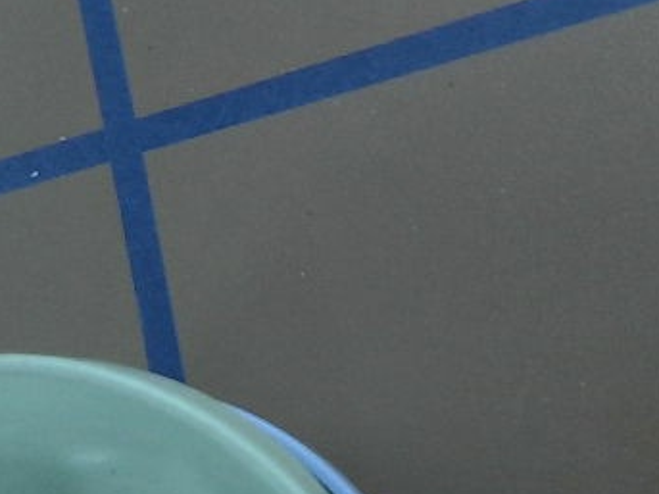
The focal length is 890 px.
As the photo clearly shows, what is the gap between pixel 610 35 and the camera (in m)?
0.220

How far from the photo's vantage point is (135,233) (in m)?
0.249

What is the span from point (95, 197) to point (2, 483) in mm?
90

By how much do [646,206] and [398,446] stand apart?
3.37 inches

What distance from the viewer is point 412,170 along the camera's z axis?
230 millimetres

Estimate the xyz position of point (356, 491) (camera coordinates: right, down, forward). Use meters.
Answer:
(0.007, 0.062, 0.225)

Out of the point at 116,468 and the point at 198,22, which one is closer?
the point at 116,468

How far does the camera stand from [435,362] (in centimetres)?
22.5

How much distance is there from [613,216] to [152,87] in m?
0.130

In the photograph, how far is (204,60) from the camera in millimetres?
248

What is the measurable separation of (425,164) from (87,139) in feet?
0.322

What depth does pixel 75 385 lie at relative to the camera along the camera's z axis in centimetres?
18.3

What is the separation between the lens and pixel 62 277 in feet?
0.830

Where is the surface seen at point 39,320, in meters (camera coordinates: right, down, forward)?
(-0.083, 0.021, 0.254)

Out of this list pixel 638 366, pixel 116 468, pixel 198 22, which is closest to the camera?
pixel 116 468

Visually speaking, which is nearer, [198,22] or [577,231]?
[577,231]

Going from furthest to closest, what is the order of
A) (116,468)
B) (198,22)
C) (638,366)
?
(198,22) > (638,366) > (116,468)

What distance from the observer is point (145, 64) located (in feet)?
0.827

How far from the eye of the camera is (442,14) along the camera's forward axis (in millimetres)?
232

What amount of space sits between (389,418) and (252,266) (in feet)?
0.178

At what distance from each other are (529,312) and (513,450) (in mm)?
34

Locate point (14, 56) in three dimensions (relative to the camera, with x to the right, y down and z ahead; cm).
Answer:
(-9.3, -5.6, 26.3)
